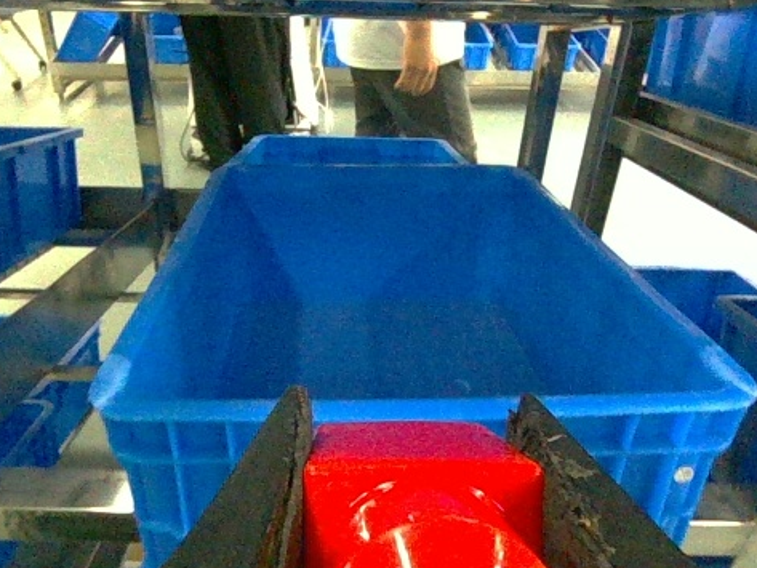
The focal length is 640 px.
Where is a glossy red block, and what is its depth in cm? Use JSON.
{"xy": [423, 517], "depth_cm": 7.2}
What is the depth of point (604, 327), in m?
0.462
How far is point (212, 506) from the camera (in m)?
0.073
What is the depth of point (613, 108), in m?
1.027
